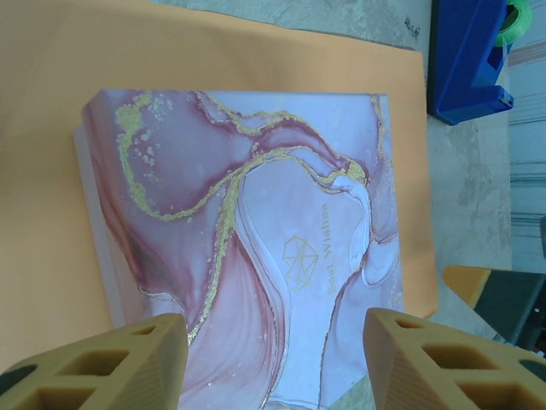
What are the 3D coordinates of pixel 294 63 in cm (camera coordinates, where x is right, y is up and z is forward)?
(1.8, 9.9, 23.5)

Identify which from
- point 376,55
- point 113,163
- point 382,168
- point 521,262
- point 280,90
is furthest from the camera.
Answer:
point 521,262

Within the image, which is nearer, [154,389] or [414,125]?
[154,389]

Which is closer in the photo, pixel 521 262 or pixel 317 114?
pixel 317 114

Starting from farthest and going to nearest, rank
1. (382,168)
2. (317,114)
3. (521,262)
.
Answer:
(521,262) > (382,168) > (317,114)

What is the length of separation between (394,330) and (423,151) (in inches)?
12.94

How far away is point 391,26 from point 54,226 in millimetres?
325

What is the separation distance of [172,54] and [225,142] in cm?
9.0

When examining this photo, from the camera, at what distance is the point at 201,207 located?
115 millimetres

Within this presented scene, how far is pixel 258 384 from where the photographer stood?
5.22 inches

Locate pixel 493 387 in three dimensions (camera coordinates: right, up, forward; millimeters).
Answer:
(40, -33, 58)

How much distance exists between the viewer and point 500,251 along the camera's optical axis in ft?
1.759

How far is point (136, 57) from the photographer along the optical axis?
6.53 inches

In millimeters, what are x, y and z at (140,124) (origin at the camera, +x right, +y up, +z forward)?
(-39, 24, 100)

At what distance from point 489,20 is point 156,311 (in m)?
0.396

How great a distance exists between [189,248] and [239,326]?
0.038 meters

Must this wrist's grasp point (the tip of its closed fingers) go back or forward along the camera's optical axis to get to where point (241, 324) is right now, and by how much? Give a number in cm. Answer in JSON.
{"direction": "forward", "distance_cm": 3.3}

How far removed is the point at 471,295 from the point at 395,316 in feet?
0.780

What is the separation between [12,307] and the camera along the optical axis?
137 millimetres

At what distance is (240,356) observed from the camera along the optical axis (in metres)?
0.127

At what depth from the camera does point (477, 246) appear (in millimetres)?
472

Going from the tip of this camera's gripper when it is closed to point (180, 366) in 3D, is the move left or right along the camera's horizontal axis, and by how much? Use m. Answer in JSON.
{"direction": "left", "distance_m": 0.025}

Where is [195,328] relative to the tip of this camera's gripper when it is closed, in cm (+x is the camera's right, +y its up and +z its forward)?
(-2.6, -0.9, 2.1)

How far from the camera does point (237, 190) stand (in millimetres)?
124

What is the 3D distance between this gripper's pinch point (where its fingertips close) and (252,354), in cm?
4.5

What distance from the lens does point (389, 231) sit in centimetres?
19.0

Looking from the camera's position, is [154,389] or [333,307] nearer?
[154,389]
